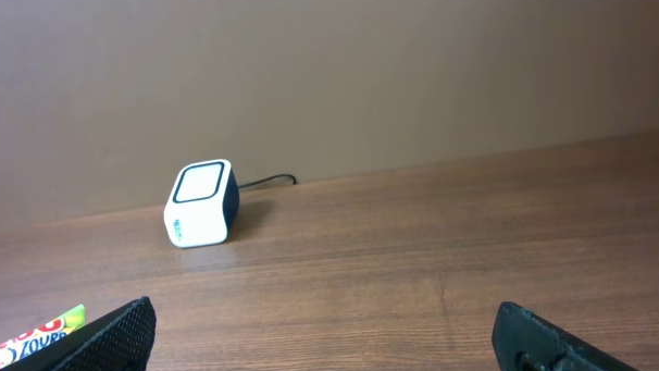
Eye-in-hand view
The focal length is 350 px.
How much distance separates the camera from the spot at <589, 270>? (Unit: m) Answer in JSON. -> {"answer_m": 0.332}
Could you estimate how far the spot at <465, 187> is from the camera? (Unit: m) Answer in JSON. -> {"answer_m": 0.517}
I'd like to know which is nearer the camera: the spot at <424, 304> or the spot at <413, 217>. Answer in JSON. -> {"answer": "spot at <424, 304>"}
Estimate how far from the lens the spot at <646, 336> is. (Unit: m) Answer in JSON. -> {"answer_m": 0.264}
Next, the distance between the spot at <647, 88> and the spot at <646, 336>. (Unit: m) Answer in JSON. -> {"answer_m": 0.452}
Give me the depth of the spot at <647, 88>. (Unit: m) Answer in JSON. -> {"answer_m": 0.540}
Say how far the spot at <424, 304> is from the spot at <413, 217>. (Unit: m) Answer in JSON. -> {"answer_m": 0.157}
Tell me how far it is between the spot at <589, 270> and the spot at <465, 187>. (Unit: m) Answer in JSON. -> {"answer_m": 0.205}
